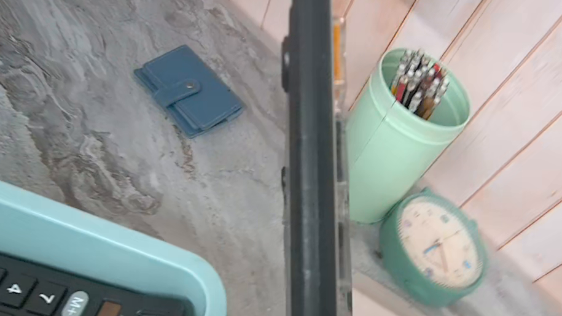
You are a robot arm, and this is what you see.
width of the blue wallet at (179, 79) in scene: 11 centimeters
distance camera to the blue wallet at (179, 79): 48 centimeters
